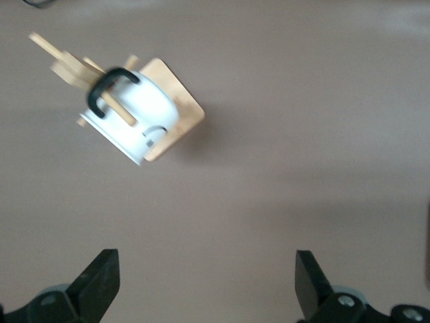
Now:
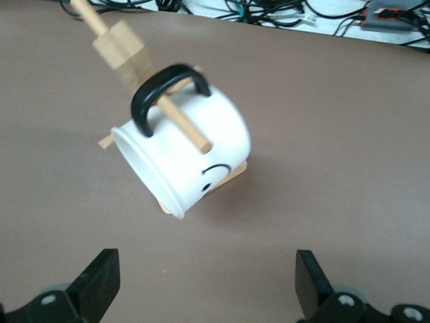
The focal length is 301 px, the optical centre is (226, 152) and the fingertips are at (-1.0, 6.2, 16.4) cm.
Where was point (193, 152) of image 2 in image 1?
[128, 126]
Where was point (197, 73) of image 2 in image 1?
[124, 72]
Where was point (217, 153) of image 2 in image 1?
[151, 120]
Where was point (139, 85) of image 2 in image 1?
[89, 84]
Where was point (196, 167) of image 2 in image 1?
[136, 133]
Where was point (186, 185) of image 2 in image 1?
[134, 145]
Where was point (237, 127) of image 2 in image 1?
[162, 100]
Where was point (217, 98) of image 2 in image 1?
[145, 84]
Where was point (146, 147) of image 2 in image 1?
[103, 125]
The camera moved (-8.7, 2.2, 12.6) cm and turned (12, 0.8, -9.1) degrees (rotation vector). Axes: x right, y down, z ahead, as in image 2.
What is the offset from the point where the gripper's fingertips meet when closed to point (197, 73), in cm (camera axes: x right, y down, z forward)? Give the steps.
Match in image 1: (124, 72)
Lens distortion: small
Corrected for the turn = (124, 72) rotated by (-12, -0.8, 9.1) degrees = (132, 122)
Parallax in x = 132 - 197 = -65 px
Pixels from centre = 132 - 226 = -94 px
Depth = (focal length × move right - pixels from centre × move ahead) / parallax = (301 × (-8.7) - (-94) × 12.6) / (-65) = (-2618.7 - (-1184.4)) / (-65) = -1434.3 / (-65) = 22.1 cm
Right of the camera = (x - centre x) × depth / focal length = (197 - 226) × 22.1 / 301 = -2.1 cm
Down from the camera = (y - centre y) × depth / focal length = (73 - 152) × 22.1 / 301 = -5.8 cm
From the fingertips = (right, down, depth) - fingertips = (-2.1, -5.8, 22.1) - (-1.0, 6.2, 16.4) = (-1.1, -12.0, 5.7) cm
Is that point where the fingertips would close? no
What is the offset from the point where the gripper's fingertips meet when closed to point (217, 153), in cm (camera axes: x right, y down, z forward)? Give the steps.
Match in image 1: (151, 120)
Lens distortion: small
Corrected for the turn = (151, 120) rotated by (-12, -0.8, 9.1) degrees = (148, 171)
Parallax in x = 148 - 217 = -69 px
Pixels from centre = 148 - 226 = -78 px
Depth = (focal length × move right - pixels from centre × move ahead) / parallax = (301 × (-8.7) - (-78) × 12.6) / (-69) = (-2618.7 - (-982.8)) / (-69) = -1635.9 / (-69) = 23.7 cm
Right of the camera = (x - centre x) × depth / focal length = (217 - 226) × 23.7 / 301 = -0.7 cm
Down from the camera = (y - centre y) × depth / focal length = (153 - 152) × 23.7 / 301 = 0.1 cm
From the fingertips = (right, down, depth) - fingertips = (-0.7, 0.1, 23.7) - (-1.0, 6.2, 16.4) = (0.3, -6.1, 7.3) cm
Is that point where the fingertips would close? no
